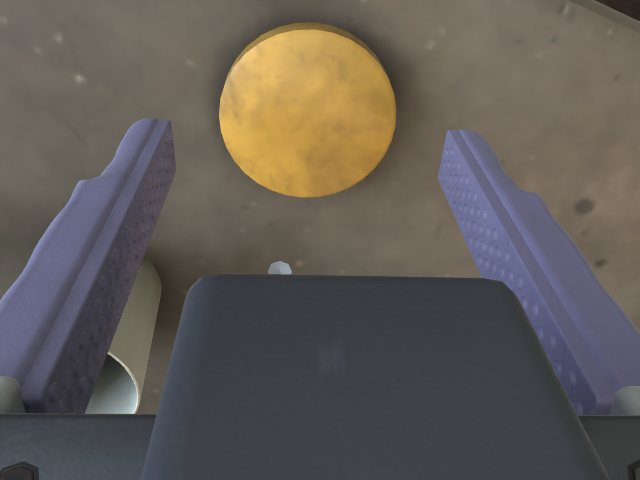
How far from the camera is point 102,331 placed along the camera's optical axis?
10.1 centimetres

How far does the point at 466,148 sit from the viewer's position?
153 millimetres

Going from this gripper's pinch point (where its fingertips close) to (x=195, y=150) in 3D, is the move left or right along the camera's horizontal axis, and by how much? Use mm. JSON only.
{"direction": "left", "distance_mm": 43}

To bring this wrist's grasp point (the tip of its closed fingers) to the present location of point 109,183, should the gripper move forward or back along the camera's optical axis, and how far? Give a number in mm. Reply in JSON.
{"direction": "back", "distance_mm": 42}

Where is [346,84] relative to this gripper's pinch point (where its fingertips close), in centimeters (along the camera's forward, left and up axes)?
(1.5, -1.2, 2.4)

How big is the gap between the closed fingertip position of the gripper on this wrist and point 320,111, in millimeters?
26

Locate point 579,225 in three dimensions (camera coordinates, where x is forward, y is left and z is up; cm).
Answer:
(23.0, -10.9, 0.6)

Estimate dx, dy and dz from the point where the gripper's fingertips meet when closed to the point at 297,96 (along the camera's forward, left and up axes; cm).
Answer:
(1.6, 0.4, 2.1)

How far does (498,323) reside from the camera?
47 mm

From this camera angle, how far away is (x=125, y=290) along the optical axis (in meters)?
0.117

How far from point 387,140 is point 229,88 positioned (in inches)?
2.25

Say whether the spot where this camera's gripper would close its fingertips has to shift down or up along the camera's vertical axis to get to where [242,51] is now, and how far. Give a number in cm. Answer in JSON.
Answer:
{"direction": "up", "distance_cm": 3.6}

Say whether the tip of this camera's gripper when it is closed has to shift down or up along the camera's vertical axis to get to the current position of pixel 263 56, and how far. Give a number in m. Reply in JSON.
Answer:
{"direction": "up", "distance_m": 0.031}

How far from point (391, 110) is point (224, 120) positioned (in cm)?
5.7

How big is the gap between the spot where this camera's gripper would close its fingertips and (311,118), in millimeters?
25

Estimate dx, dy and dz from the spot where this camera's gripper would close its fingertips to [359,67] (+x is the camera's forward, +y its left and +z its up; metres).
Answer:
(0.012, -0.016, 0.029)

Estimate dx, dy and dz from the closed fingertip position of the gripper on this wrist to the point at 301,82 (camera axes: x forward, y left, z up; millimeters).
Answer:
(14, 3, 24)

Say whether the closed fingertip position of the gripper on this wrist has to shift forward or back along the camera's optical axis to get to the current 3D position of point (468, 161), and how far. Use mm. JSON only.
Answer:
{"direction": "back", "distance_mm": 20}

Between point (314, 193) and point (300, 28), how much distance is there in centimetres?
5.9

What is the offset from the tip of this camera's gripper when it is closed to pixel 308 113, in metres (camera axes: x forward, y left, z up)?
(0.020, 0.001, 0.016)
